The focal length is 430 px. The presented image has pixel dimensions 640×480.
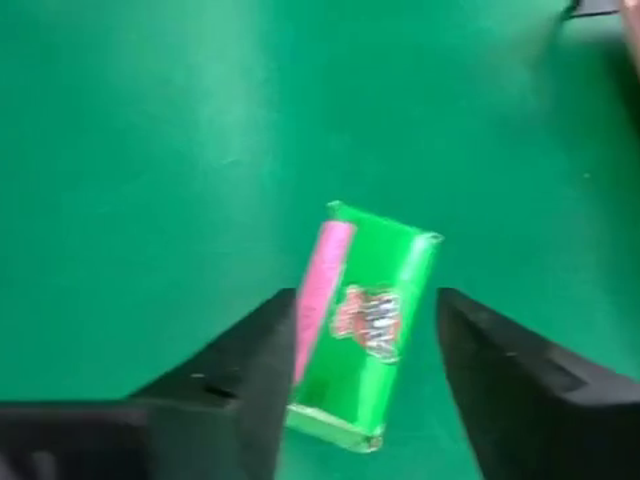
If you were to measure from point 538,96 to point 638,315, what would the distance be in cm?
15.9

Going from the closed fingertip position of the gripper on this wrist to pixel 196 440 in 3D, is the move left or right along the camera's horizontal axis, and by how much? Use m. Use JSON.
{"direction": "left", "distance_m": 0.027}

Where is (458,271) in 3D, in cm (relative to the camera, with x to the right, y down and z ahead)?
(8.4, 1.9, 26.2)

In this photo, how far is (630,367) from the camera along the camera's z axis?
0.245m

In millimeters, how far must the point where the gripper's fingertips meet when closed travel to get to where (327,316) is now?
27

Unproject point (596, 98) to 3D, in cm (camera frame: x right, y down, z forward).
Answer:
(19.8, -10.2, 30.3)

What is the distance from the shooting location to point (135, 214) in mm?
273

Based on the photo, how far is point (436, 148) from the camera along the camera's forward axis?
289 millimetres

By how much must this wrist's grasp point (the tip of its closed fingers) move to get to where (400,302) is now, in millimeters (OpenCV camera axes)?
(11, 1, 26)

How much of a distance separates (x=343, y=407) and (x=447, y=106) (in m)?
0.240

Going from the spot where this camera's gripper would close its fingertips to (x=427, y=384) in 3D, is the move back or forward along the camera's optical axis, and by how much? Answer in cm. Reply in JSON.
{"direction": "forward", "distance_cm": 13.4}

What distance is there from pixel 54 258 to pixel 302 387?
208 mm

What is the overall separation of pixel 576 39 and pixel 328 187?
22.6 cm

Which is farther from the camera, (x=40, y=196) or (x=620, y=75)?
(x=620, y=75)

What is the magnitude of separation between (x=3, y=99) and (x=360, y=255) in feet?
0.966

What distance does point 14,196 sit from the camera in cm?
27.5

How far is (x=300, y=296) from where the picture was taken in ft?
0.462

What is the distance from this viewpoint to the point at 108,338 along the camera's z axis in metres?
0.249

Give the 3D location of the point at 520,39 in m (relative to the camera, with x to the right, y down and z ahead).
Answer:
(0.151, -0.150, 0.320)

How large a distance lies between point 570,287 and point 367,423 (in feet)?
0.642

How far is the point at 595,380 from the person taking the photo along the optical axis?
61mm

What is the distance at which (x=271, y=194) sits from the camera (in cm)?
27.8

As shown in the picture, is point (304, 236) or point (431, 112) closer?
point (304, 236)

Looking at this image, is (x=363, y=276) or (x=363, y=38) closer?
(x=363, y=276)

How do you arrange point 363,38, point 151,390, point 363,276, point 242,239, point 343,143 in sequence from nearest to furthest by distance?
point 151,390, point 363,276, point 242,239, point 343,143, point 363,38

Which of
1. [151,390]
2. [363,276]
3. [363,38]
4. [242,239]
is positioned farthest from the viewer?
[363,38]

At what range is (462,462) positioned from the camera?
0.230 metres
